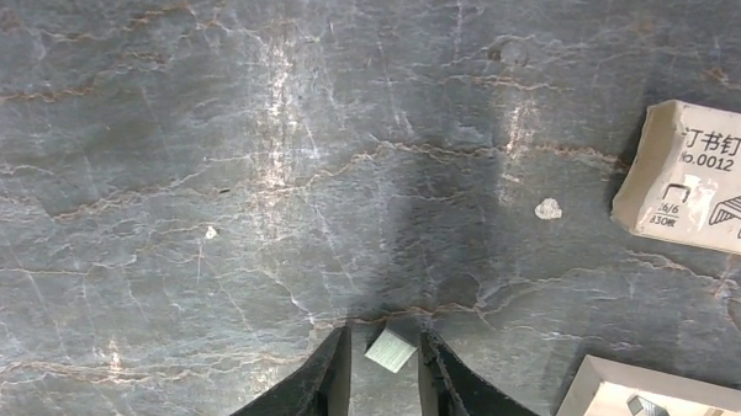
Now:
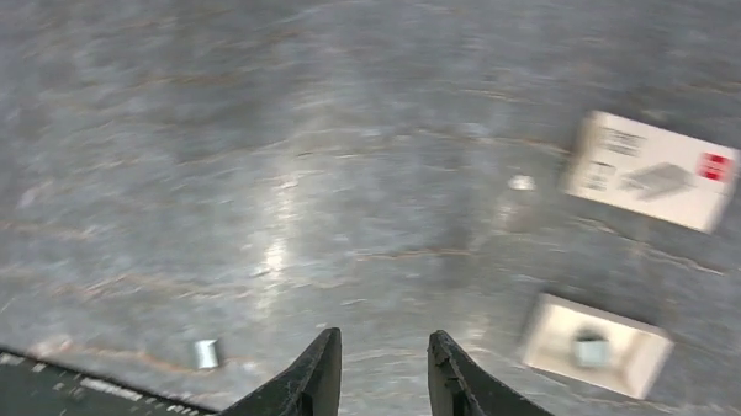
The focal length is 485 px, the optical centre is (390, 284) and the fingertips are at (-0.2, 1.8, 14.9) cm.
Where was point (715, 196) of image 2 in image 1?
out of view
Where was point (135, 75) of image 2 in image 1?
out of view
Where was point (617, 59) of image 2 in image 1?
[694, 4]
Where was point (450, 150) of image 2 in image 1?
[438, 170]
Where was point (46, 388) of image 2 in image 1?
out of view
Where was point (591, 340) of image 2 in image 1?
[651, 410]
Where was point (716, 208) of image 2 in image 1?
out of view
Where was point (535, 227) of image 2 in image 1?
[571, 268]
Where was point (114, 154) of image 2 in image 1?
out of view
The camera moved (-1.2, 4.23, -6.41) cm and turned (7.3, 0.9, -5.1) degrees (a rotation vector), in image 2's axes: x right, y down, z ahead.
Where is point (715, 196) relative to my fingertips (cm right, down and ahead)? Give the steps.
Same point in image 1: out of view, so can't triangulate
Depth by eye ≈ 17.6 cm
Right of the camera ≈ 12.0 cm
Down from the camera ≈ -3.3 cm
Offset = (right, down, depth) - fingertips = (12.0, -3.3, 17.6) - (-0.2, 1.8, 14.9) = (12.2, -5.1, 2.7) cm
Between the fingers? no
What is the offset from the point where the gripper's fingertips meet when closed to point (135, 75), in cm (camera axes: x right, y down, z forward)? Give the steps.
Same point in image 1: out of view, so can't triangulate
Depth by eye ≈ 20.3 cm
Right of the camera ≈ -10.8 cm
Down from the camera ≈ -8.9 cm
Offset = (right, down, depth) - fingertips = (-10.8, -8.9, 20.3) - (-0.2, 1.8, 14.9) = (-10.6, -10.7, 5.4) cm
Between the fingers? no
